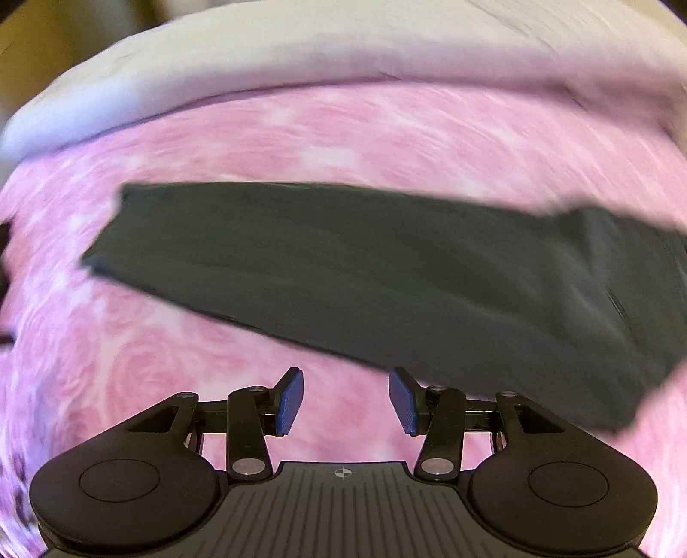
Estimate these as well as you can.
Q1. Is the distance from the camera to the spot at (x=118, y=457) smaller than the distance from the camera to the trousers at pixel (x=386, y=274)? Yes or no?
A1. yes

Q2. Tell me whether the blanket at pixel (x=300, y=133) is closer to the camera than the spot at (x=132, y=123). Yes or no?
A2. yes

Q3. is the spot at (x=224, y=185) closer than 630 mm to the camera
Yes or no?
A3. yes

